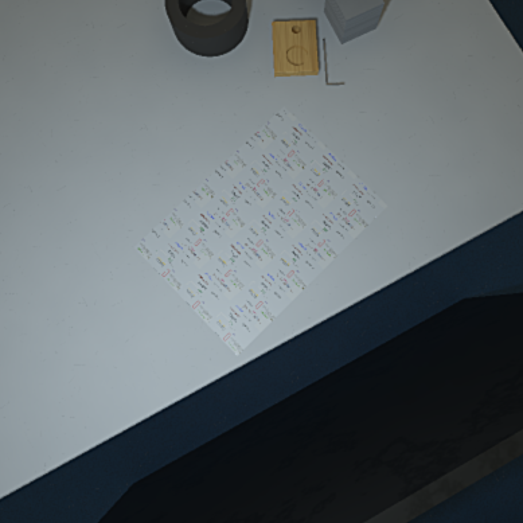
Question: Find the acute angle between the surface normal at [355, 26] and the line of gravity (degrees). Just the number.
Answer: 90

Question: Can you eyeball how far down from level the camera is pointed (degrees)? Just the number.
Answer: 83

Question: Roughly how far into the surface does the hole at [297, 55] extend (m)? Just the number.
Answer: 0.006

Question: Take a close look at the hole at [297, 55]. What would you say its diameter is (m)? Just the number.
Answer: 0.032

